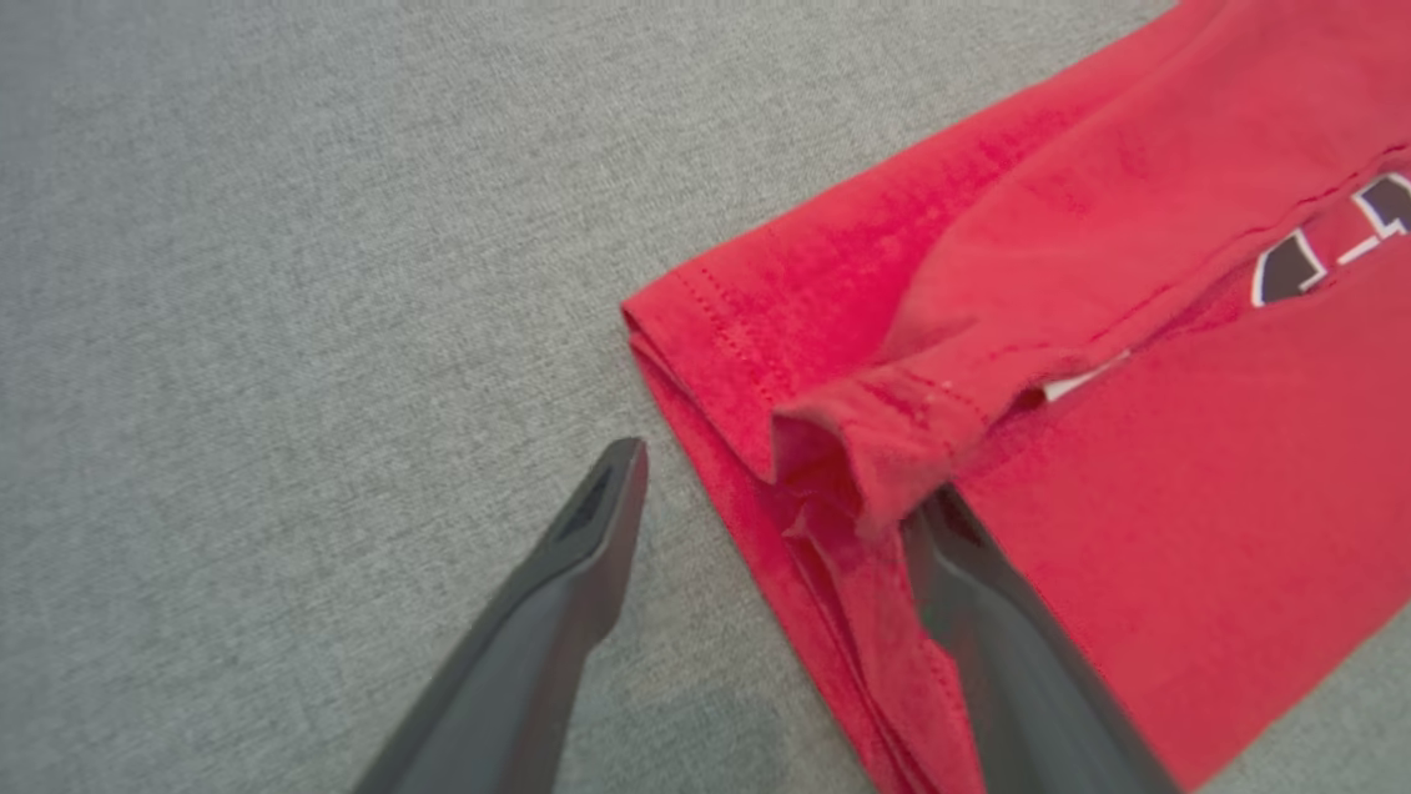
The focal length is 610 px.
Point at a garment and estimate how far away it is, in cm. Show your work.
Location: (1199, 499)
Opposite edges: (1037, 84), (1351, 651)
Size in pixels = sqrt((1351 - 1037)**2 + (651 - 84)**2) = 648 px
Real size ~ 14.8 cm
Depth = focal length * real size / size in pixels = 610 * 14.8 / 648 = 13.9 cm
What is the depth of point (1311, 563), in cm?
12.6
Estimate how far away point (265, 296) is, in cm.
12.8
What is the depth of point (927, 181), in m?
0.137
